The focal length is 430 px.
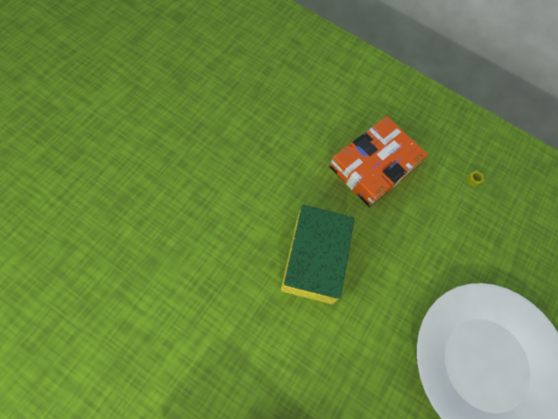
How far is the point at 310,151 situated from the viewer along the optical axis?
517 mm

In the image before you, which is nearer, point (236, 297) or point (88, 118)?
point (236, 297)

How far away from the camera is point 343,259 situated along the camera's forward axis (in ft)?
1.421

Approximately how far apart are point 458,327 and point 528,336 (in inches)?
2.85

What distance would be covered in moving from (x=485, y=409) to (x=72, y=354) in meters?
0.397

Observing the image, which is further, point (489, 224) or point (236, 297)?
point (489, 224)

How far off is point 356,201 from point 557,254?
0.784 feet

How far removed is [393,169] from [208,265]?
0.754ft

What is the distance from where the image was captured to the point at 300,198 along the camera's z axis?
492mm

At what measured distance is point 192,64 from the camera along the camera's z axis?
549mm

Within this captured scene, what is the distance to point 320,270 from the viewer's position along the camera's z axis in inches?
16.79

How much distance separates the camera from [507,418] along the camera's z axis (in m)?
0.416

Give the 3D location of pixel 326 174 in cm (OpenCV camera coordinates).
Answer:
(5.6, -4.1, 50.8)

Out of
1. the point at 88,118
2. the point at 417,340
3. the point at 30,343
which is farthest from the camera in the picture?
the point at 88,118

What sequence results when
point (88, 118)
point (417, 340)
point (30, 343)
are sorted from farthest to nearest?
point (88, 118) → point (417, 340) → point (30, 343)

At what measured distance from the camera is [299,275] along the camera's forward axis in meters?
0.422

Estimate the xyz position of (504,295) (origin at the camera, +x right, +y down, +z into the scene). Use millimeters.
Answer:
(236, 90, 454)

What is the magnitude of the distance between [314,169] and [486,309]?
0.238 meters

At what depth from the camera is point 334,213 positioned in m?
0.452

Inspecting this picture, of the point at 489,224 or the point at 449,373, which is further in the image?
the point at 489,224

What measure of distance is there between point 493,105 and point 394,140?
44.1 cm

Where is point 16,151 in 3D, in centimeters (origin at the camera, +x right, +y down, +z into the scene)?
(-29.0, -6.4, 47.8)

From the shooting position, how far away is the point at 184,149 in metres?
0.501
